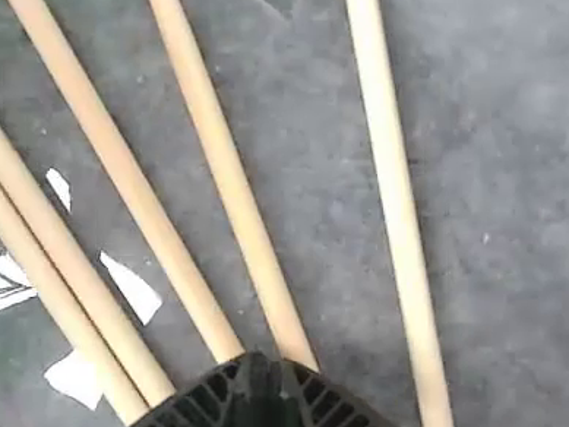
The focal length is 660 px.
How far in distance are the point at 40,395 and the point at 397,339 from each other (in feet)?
0.238

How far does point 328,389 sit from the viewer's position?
4.37 inches

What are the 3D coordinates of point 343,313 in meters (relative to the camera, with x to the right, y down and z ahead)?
(0.011, 0.019, 0.126)

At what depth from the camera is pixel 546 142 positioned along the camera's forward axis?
121 mm

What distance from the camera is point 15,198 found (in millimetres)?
132

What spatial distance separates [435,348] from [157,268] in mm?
56

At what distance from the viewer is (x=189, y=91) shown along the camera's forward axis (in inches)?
4.99

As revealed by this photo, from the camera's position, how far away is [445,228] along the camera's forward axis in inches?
4.86

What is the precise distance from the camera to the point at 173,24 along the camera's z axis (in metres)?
0.127

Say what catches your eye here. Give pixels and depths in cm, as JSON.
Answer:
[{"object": "chopsticks", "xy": [211, 165], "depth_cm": 12.7}]

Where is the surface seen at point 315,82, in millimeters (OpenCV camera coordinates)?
(6, -24, 126)

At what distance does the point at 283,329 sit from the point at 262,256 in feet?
0.048

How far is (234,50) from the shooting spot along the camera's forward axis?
0.128 m

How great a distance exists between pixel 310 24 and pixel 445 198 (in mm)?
41

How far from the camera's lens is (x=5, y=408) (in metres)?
0.135
